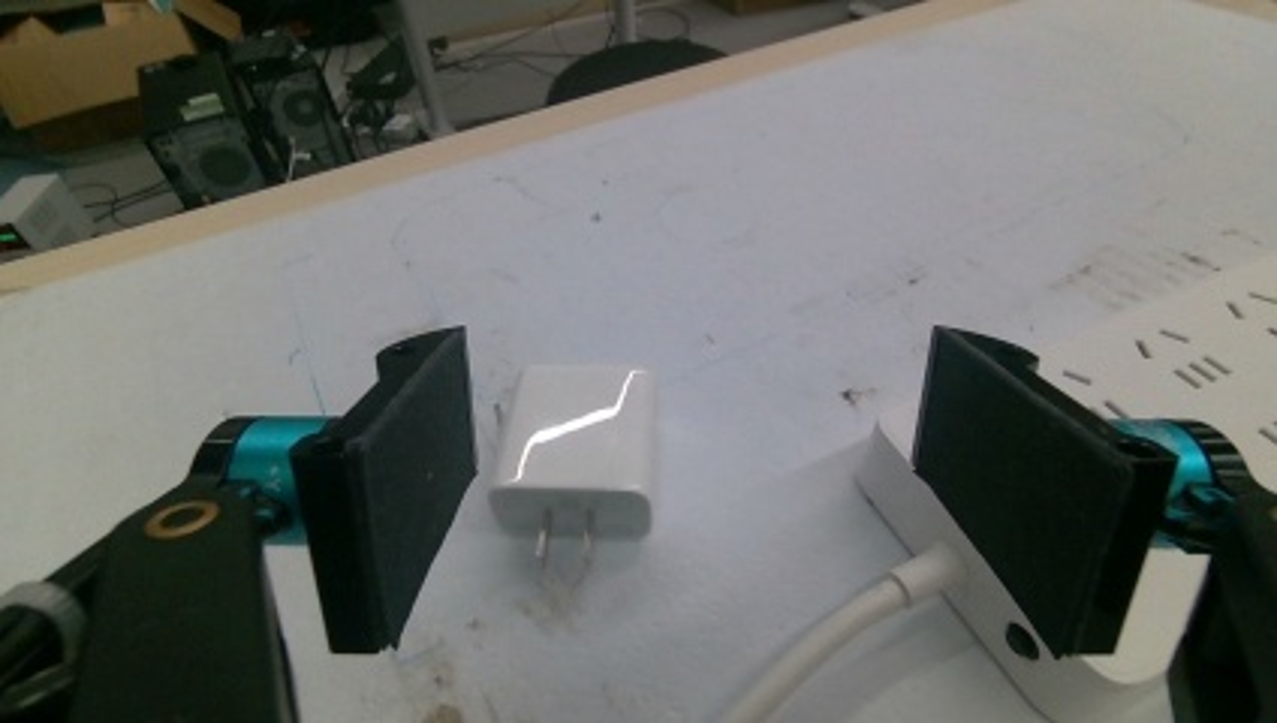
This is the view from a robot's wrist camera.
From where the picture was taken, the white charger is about 7.6 inches away.
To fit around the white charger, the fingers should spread 1.8 inches.
